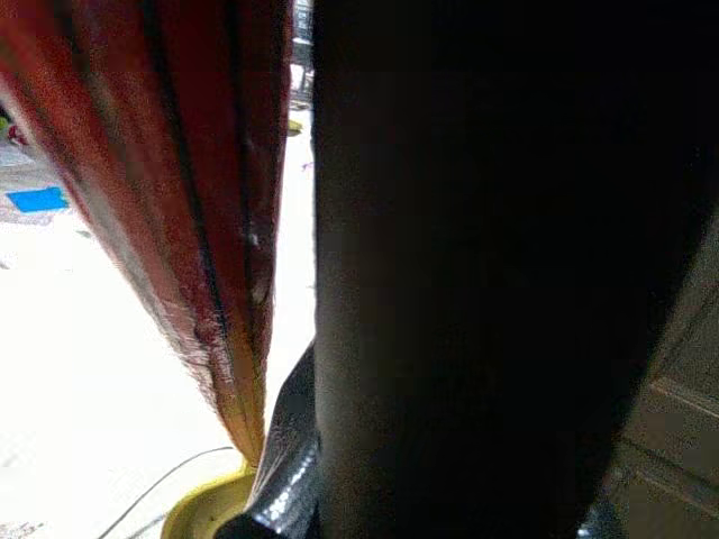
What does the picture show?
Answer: A large dark shape fills much of the view, beside a red, dark-lined folded material that tapers to a yellow end, with a very bright surface behind it.
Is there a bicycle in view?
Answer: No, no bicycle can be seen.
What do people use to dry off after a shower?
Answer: A towel
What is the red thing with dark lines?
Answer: A folded, shiny sheet-like material
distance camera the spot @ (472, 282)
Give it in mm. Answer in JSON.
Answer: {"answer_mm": 59}
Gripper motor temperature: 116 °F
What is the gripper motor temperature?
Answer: 116 °F
